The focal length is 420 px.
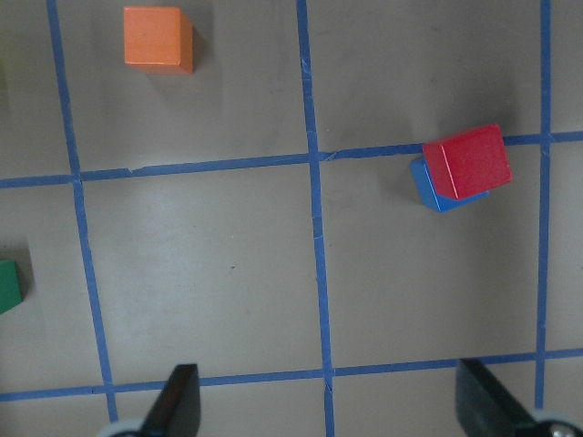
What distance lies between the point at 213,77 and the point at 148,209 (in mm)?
152

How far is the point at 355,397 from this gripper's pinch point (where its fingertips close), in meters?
0.353

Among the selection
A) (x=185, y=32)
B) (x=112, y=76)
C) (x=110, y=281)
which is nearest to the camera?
(x=185, y=32)

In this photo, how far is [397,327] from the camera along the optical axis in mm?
463

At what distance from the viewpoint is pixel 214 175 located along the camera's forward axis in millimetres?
436

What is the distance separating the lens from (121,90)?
422mm

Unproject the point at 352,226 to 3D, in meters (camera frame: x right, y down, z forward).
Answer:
(0.059, 0.011, 0.445)

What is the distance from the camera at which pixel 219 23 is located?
1.353ft

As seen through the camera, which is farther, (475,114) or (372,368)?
(372,368)

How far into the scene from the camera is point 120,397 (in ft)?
1.558

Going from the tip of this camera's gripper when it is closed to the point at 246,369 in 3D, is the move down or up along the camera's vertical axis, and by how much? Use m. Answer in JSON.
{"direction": "down", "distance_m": 0.112}

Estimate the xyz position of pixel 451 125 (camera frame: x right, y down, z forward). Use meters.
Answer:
(0.157, -0.092, 0.429)

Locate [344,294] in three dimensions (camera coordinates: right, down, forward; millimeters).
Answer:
(52, 86, 457)

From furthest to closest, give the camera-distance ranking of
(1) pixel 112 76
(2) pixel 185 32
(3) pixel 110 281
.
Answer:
(3) pixel 110 281 → (1) pixel 112 76 → (2) pixel 185 32

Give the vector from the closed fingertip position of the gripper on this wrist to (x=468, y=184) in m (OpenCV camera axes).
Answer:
(0.129, -0.085, 0.183)

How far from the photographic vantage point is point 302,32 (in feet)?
1.358

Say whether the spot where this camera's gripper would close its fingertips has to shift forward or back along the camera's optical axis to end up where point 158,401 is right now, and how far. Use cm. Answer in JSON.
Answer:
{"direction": "back", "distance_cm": 4.0}

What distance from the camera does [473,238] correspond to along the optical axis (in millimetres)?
448

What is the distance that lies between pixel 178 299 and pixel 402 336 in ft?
0.816

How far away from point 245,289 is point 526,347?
0.319m

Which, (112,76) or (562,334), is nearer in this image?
(112,76)

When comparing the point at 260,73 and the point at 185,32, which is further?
the point at 260,73

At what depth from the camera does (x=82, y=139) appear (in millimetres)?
429

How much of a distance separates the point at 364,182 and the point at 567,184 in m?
0.212

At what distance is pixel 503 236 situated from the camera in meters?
0.448

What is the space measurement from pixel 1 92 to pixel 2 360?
292 millimetres

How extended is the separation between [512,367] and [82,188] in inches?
19.95
